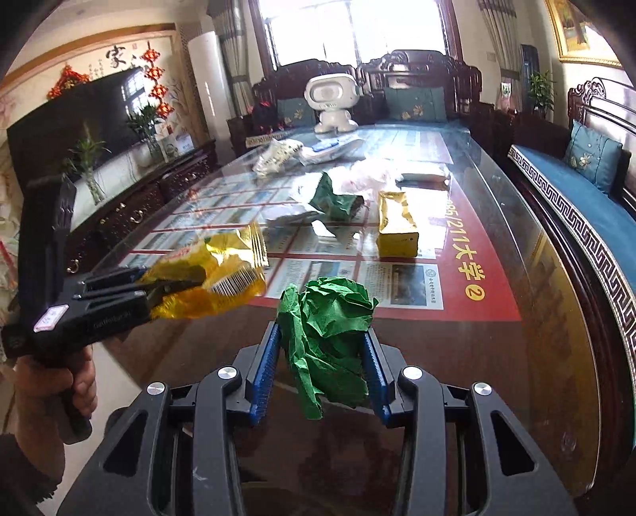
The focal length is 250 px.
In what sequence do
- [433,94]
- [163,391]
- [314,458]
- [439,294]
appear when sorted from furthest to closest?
[433,94], [439,294], [314,458], [163,391]

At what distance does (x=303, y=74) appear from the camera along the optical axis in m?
1.785

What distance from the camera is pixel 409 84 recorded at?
1554 millimetres

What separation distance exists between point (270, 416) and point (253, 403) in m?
0.134

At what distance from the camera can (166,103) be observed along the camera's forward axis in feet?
5.690

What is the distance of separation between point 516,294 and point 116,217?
172.5 cm

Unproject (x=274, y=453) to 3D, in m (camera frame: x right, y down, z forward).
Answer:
(-0.033, 0.146, 0.148)

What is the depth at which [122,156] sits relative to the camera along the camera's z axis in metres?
1.492

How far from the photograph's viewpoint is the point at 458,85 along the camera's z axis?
1345mm

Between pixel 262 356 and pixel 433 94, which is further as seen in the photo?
pixel 433 94

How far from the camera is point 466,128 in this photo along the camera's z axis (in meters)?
1.273

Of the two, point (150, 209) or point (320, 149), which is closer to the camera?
point (320, 149)

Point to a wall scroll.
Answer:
[115, 56]

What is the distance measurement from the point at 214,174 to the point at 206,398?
2.943 feet

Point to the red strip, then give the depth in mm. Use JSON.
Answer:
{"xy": [473, 254], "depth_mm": 276}

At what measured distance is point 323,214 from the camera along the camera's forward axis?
0.410 metres

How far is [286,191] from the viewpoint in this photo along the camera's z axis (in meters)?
0.524

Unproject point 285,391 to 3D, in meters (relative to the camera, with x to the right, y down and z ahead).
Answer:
(-0.027, 0.109, 0.191)

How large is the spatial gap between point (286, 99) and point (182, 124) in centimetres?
115.6
